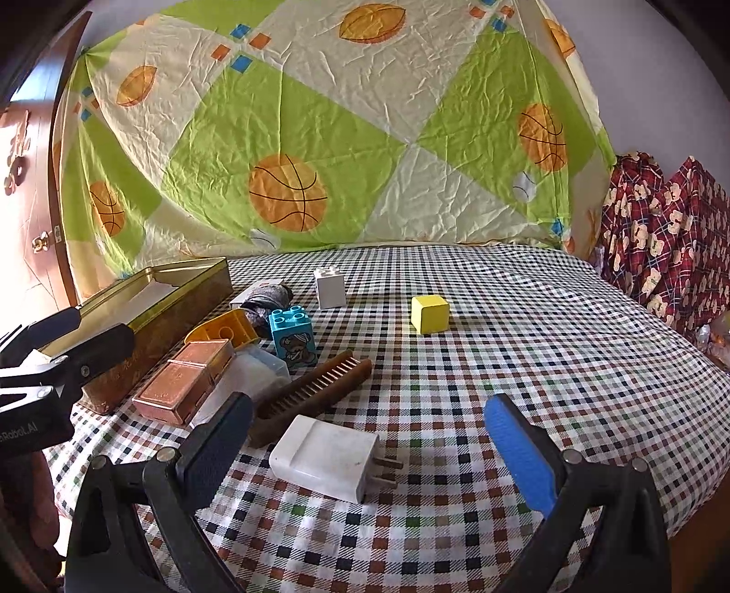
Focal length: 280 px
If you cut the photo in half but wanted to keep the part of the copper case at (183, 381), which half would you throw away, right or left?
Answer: right
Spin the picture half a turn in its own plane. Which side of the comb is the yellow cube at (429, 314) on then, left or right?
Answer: left
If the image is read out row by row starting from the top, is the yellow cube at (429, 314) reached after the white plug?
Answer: no
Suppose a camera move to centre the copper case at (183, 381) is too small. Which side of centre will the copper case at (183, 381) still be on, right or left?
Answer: left
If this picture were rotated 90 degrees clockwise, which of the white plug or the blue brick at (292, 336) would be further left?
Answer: the white plug
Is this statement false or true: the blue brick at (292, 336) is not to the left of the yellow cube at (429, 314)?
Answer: false
